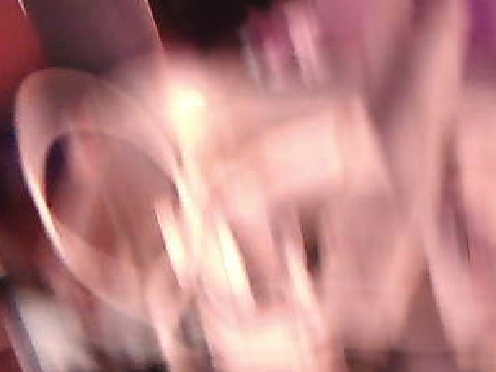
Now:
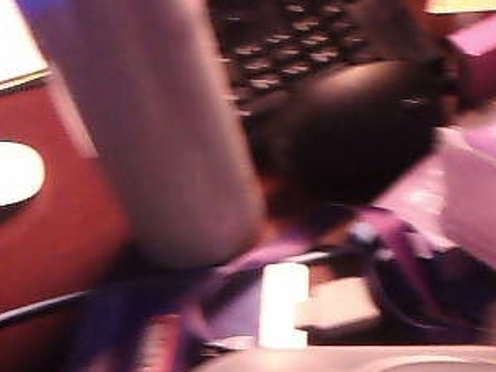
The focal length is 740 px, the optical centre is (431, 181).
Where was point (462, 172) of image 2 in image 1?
out of view
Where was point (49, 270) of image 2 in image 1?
out of view
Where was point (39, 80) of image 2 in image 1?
out of view
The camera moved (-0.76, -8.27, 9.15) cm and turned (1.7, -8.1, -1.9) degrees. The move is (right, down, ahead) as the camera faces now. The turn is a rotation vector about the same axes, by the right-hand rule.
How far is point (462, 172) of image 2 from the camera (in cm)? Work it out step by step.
Match in image 1: out of view, so can't triangulate
Depth by eye ~ 31.1 cm
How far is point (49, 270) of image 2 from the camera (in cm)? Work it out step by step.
Match in image 1: out of view, so can't triangulate
Depth by eye ~ 38.4 cm
